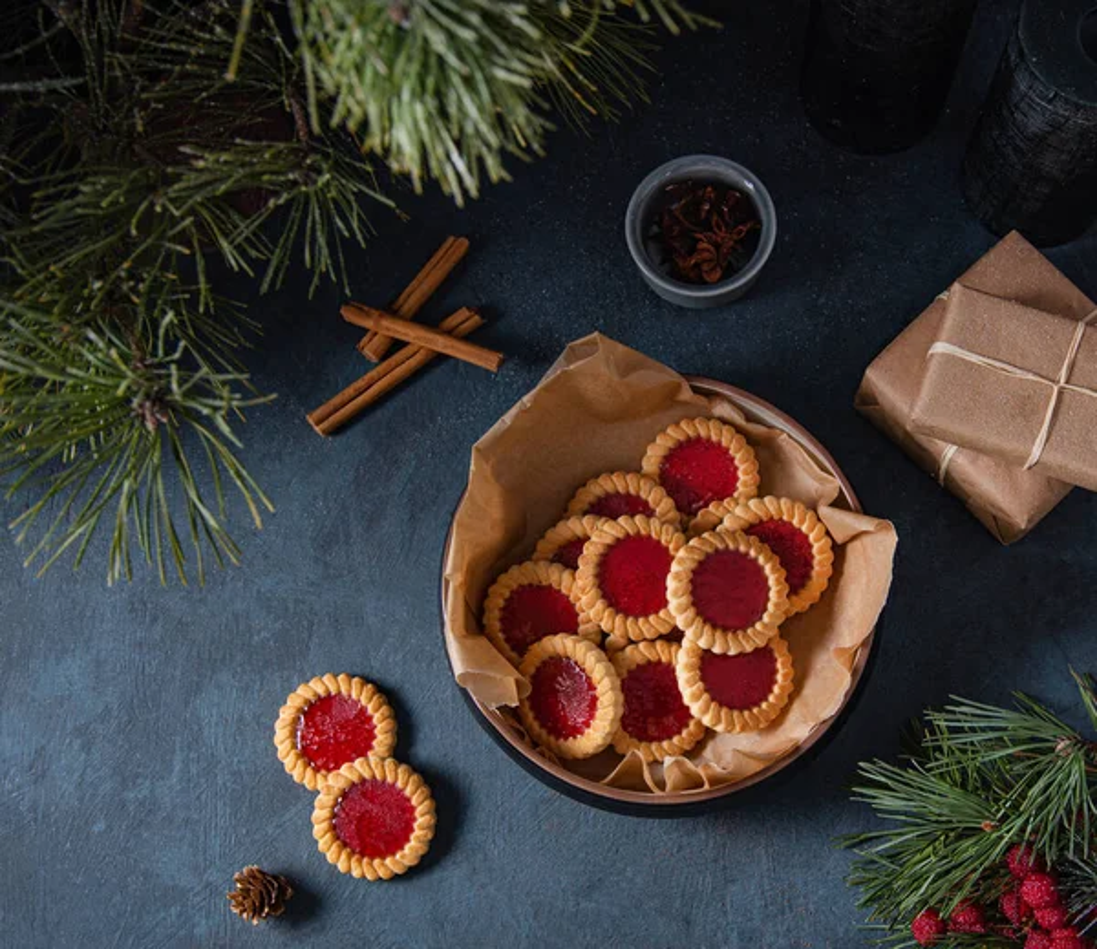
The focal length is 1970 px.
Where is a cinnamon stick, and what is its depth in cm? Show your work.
Location: (386, 377)
Edges: (313, 426), (478, 313)
Span in the image = sqrt((478 - 313)^2 + (426 - 313)^2) = 200 px
Physical span ≈ 9.2 cm
Distance = focal length * physical span / span in the image = 1970 * 9.2 / 200 = 90.6 cm
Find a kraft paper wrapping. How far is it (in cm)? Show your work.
Location: (613, 439)
Edges: (489, 432), (847, 692)
Span in the image = sqrt((847 - 489)^2 + (692 - 432)^2) = 442 px
Physical span ≈ 19.1 cm
Distance = focal length * physical span / span in the image = 1970 * 19.1 / 442 = 85.1 cm
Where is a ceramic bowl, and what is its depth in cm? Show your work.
Location: (712, 794)
Edges: (602, 809), (829, 454)
Span in the image = sqrt((829 - 602)^2 + (809 - 454)^2) = 421 px
Physical span ≈ 17.7 cm
Distance = focal length * physical span / span in the image = 1970 * 17.7 / 421 = 82.8 cm
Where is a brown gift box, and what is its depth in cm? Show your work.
Location: (904, 383)
Edges: (962, 500), (1006, 236)
Span in the image = sqrt((1006 - 962)^2 + (500 - 236)^2) = 268 px
Physical span ≈ 11.5 cm
Distance = focal length * physical span / span in the image = 1970 * 11.5 / 268 = 84.5 cm
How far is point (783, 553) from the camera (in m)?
0.846
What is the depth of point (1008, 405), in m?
0.821
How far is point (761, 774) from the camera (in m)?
0.824
